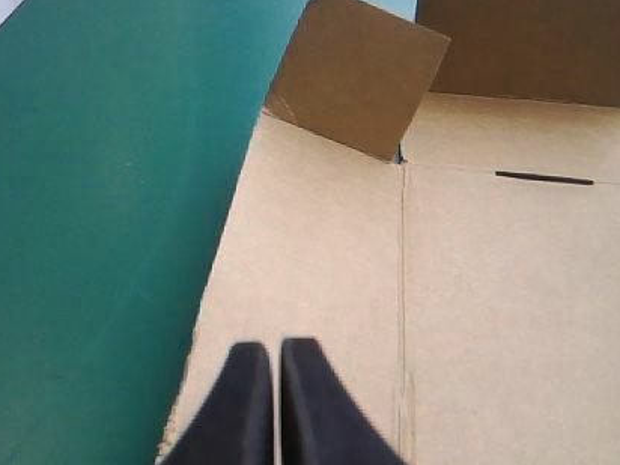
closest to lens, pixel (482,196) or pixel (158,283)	pixel (158,283)
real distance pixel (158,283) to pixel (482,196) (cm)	20.1
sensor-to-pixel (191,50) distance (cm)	58.9
